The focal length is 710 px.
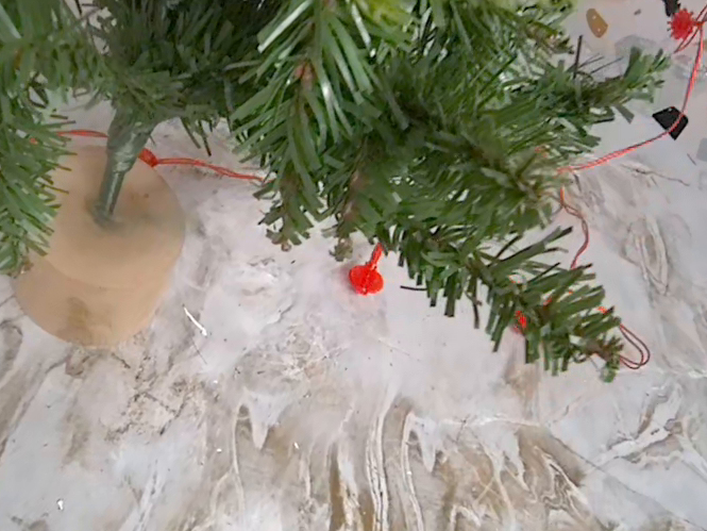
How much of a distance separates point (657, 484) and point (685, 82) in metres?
0.404

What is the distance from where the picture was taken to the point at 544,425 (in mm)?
429

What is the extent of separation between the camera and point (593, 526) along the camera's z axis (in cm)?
40.6

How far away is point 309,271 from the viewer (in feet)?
1.336

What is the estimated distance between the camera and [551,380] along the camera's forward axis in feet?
1.478

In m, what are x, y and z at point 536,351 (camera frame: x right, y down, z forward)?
(0.042, 0.020, 0.181)

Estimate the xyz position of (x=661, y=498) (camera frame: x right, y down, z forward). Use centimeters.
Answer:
(17.3, 12.9, 44.2)

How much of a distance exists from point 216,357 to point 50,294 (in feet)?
0.294

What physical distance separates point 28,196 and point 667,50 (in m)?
0.660

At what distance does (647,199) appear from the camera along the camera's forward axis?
2.011ft

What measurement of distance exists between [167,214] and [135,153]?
0.054 metres

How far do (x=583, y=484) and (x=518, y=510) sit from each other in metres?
0.052

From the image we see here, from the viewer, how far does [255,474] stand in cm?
32.4

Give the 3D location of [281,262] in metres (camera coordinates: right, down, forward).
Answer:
(-0.044, 0.000, 0.401)

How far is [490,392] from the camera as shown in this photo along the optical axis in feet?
1.390

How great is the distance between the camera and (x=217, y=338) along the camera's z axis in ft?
1.163

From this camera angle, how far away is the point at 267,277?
391 mm
